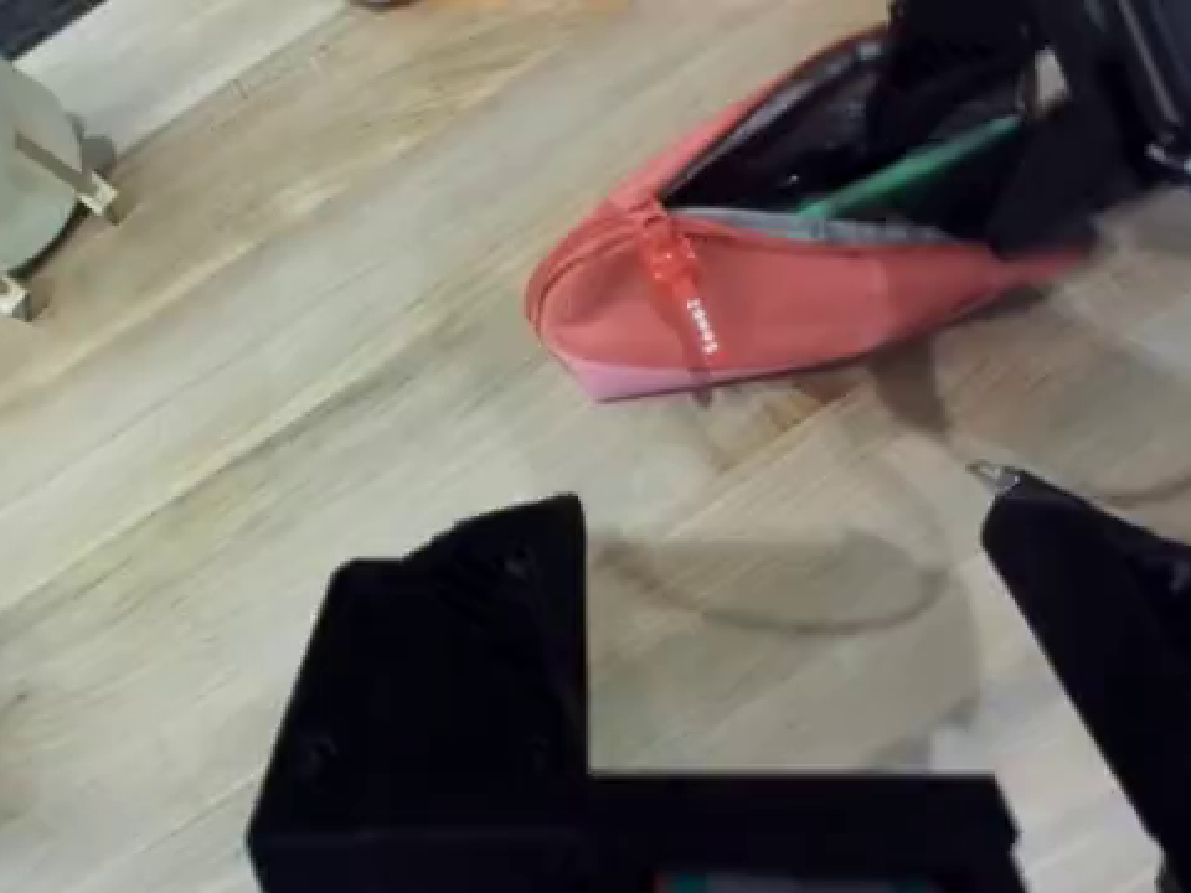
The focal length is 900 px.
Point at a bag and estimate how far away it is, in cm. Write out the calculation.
Location: (705, 286)
Opposite edges: (539, 334), (1017, 129)
Span in the image = sqrt((1017 - 539)^2 + (334 - 129)^2) = 520 px
Actual span ≈ 21.2 cm
Depth = focal length * actual span / span in the image = 900 * 21.2 / 520 = 36.7 cm
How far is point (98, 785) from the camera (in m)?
0.427
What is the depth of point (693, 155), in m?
0.347
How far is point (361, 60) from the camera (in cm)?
47.7
